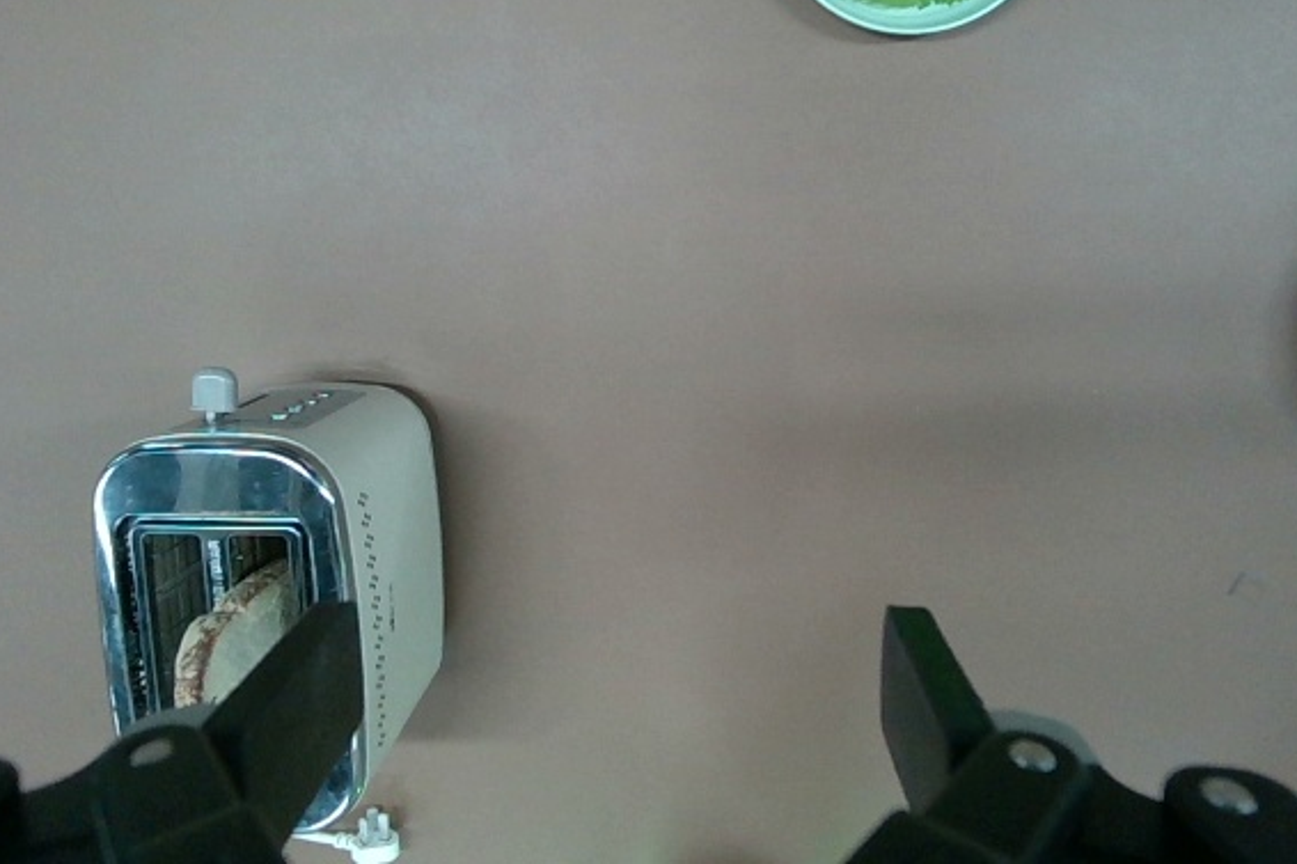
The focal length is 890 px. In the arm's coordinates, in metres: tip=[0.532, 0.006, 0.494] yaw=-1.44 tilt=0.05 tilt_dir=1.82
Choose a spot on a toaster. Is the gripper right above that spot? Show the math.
Toaster: at (285, 503)
Where the gripper would land: (697, 345)
Offset right in the image ≈ -0.230 m
Offset up in the image ≈ -0.067 m
Image right, in the arm's axes = (cos(yaw), sin(yaw)) = (cos(-1.44), sin(-1.44)) = (0.130, -0.991)
Image up, in the arm's axes = (-sin(yaw), cos(yaw)) = (0.991, 0.130)
Move = offset right × image right + offset up × image up = -0.230 × (0.130, -0.991) + (-0.067) × (0.991, 0.130) = (-0.096, 0.219) m
Goal = tip + move = (0.532, 0.006) + (-0.096, 0.219) = (0.436, 0.225) m
Distance to move = √((-0.096)² + 0.219²) = 0.239 m
Lined up (within 0.02 m)? 0.239 ≥ 0.02, so no
